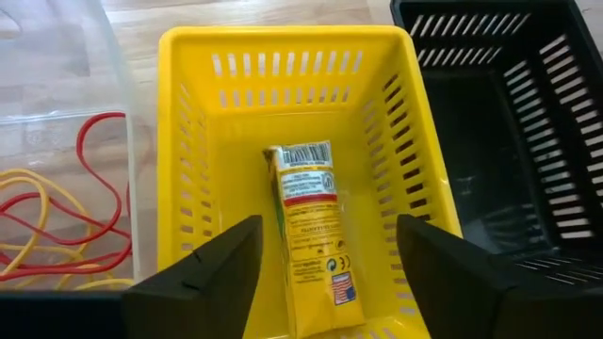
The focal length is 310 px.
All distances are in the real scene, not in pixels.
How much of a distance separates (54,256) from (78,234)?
14mm

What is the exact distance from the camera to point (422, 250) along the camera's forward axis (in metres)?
0.088

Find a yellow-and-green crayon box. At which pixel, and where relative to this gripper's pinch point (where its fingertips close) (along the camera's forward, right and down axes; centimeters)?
(309, 235), offset (3.8, -0.8, 1.2)

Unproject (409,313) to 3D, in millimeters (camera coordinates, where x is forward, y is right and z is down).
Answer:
(149, 52, 69)

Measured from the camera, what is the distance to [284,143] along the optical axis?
175mm

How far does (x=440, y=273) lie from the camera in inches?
3.11

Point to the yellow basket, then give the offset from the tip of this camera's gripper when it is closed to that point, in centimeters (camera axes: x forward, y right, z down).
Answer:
(283, 38), offset (2.4, -1.9, -7.8)

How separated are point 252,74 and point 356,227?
97mm

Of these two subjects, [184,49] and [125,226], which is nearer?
[184,49]

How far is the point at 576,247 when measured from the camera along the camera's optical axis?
0.171m

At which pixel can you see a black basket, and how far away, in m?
[510, 122], 0.202 m

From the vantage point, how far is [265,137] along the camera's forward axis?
17.4cm

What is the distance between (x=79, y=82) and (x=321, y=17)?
0.155 m

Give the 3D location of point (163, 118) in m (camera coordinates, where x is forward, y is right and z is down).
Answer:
(0.116, -0.054, -0.021)

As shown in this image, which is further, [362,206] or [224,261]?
[362,206]

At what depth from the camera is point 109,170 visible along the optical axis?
16.0cm

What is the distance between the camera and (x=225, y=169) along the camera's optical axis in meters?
0.166

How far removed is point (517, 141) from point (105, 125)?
252mm

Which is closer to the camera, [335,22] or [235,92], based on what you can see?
[235,92]

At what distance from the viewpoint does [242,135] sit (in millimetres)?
172
